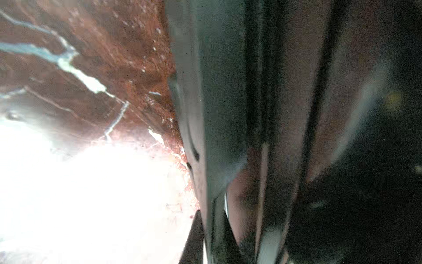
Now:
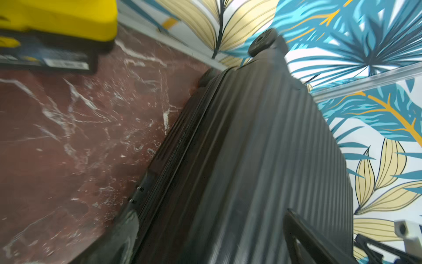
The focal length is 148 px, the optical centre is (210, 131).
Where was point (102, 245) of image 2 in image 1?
on the gripper
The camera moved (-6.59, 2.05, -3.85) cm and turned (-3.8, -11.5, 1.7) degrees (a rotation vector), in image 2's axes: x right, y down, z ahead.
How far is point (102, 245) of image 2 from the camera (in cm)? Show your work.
Same point in image 1: it moves with the camera, so can't triangulate
Estimated depth ≈ 6.6 cm
